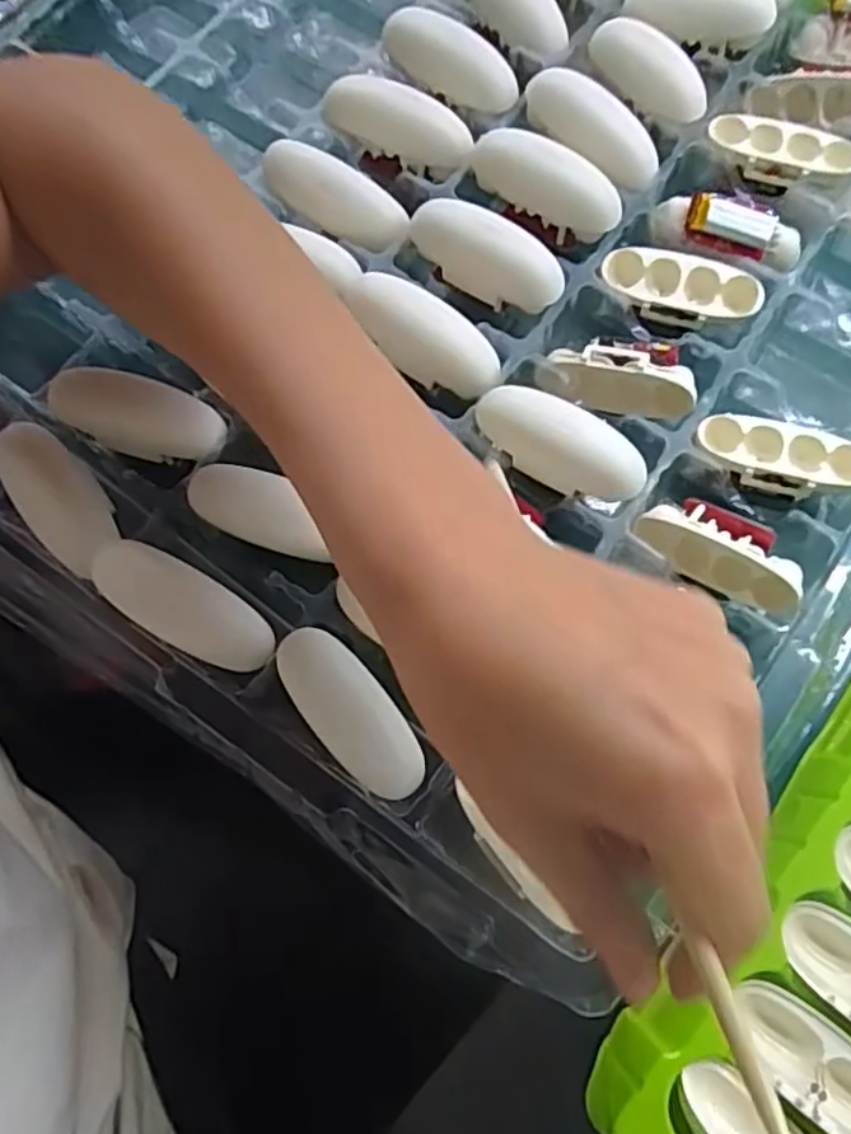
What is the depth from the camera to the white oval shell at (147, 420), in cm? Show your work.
Edge pixels: (47, 390), (224, 443)
Real size across the view ≈ 7.1 cm
Size in pixels = √((224 - 47)² + (443 - 390)²) = 185 px
Focal length ≈ 770 px
Distance from the camera = focal length × real size / size in pixels = 770 × 7.1 / 185 = 29.6 cm
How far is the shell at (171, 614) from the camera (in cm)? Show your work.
Edge pixels: (94, 557), (272, 657)
Real size across the view ≈ 7.2 cm
Size in pixels = √((272 - 94)² + (657 - 557)²) = 204 px
Distance from the camera = focal length × real size / size in pixels = 770 × 7.2 / 204 = 27.2 cm
